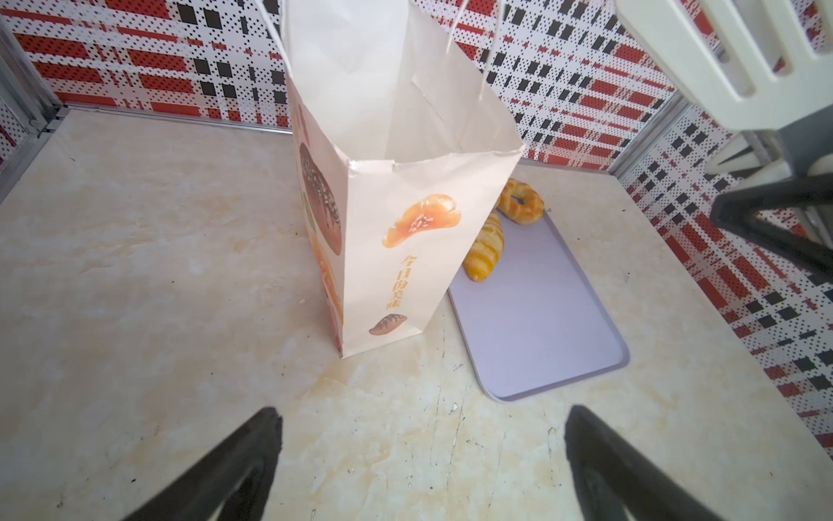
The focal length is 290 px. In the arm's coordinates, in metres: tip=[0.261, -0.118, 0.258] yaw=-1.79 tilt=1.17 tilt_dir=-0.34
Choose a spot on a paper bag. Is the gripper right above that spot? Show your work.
Paper bag: at (406, 203)
Where the gripper would land: (353, 486)
Error right in the image ~ -0.005 m, after correcting for the viewing angle (in raw pixels, the point is right of the landing spot)
Error up in the image ~ 0.113 m
Image right, in the arm's axes = (cos(yaw), sin(yaw)) = (cos(-1.79), sin(-1.79)) = (-0.217, -0.976)
Image up, in the arm's axes = (-sin(yaw), cos(yaw)) = (0.976, -0.217)
Move = error right * image right + error up * image up = -0.005 * (-0.217, -0.976) + 0.113 * (0.976, -0.217) = (0.111, -0.020) m
New position = tip + move = (0.261, -0.118) + (0.111, -0.020) = (0.372, -0.138) m
Length of the move = sqrt(0.111**2 + (-0.020)**2) = 0.113 m
Lined up (within 0.02 m)? 0.113 >= 0.02, so no
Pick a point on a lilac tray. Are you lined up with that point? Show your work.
Lilac tray: at (540, 316)
Where the gripper would land: (353, 486)
Error right in the image ~ 0.258 m
Error up in the image ~ 0.199 m
Image right, in the arm's axes = (cos(yaw), sin(yaw)) = (cos(-1.79), sin(-1.79)) = (-0.217, -0.976)
Image up, in the arm's axes = (-sin(yaw), cos(yaw)) = (0.976, -0.217)
Move = error right * image right + error up * image up = 0.258 * (-0.217, -0.976) + 0.199 * (0.976, -0.217) = (0.138, -0.295) m
New position = tip + move = (0.261, -0.118) + (0.138, -0.295) = (0.399, -0.413) m
Length of the move = sqrt(0.138**2 + (-0.295)**2) = 0.326 m
Lined up (within 0.02 m)? 0.326 >= 0.02, so no
